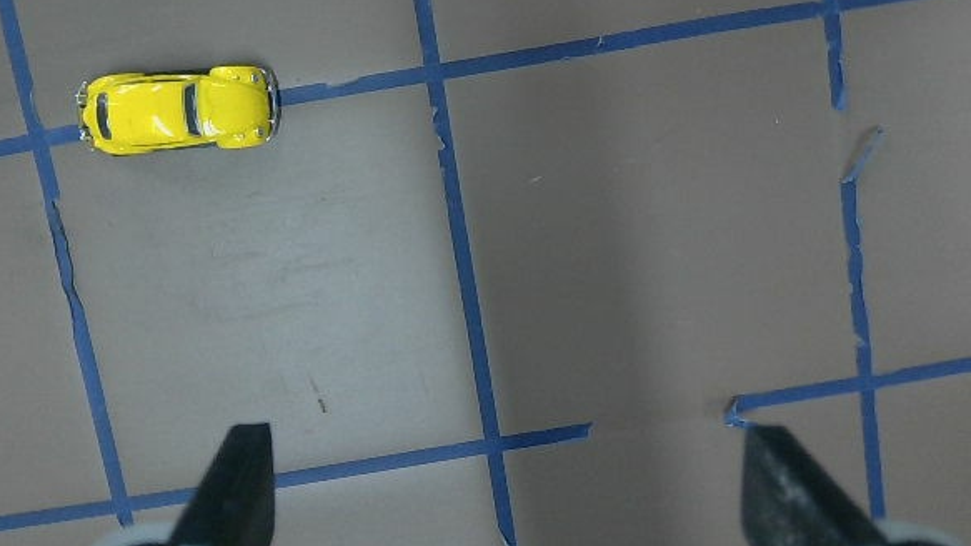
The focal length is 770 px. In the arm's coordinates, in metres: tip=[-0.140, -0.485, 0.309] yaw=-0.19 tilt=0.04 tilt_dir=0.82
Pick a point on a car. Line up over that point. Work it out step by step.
Car: pixel (132, 114)
Where the gripper would land: (455, 220)
Offset right in the image ≈ -0.179 m
Offset up in the image ≈ 0.071 m
Image right, in the arm's axes = (cos(yaw), sin(yaw)) = (cos(-0.19), sin(-0.19)) = (0.982, -0.189)
Image up, in the arm's axes = (-sin(yaw), cos(yaw)) = (0.189, 0.982)
Move = offset right × image right + offset up × image up = -0.179 × (0.982, -0.189) + 0.071 × (0.189, 0.982) = (-0.162, 0.104) m
New position = tip + move = (-0.140, -0.485) + (-0.162, 0.104) = (-0.302, -0.381) m
Distance to move = √((-0.162)² + 0.104²) = 0.193 m
Lined up already (within 0.02 m)? 0.193 ≥ 0.02, so no
